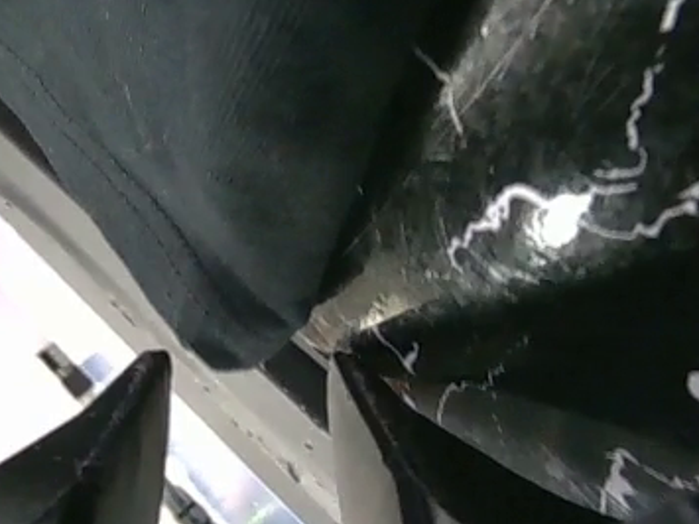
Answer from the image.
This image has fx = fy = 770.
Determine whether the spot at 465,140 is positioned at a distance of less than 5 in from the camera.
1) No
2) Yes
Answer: 2
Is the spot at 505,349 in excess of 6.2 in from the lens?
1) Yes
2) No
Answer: 2
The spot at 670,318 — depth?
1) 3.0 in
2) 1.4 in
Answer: 1
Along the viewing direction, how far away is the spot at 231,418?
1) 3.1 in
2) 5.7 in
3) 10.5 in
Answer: 3
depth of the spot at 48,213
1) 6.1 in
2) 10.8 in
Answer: 2
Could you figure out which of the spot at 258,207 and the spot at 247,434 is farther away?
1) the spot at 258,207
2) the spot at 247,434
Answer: 2
